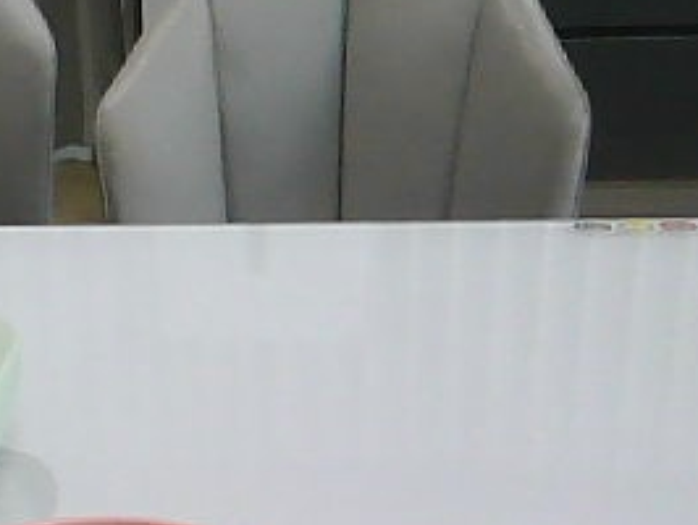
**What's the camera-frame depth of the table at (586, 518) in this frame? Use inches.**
20.7 in

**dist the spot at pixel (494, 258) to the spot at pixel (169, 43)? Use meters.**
0.579 m

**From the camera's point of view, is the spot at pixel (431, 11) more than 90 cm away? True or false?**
True

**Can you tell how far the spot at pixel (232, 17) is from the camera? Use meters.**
1.332 m

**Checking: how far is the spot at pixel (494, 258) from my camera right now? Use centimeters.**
83.3 cm

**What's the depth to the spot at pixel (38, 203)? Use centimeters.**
168.5 cm

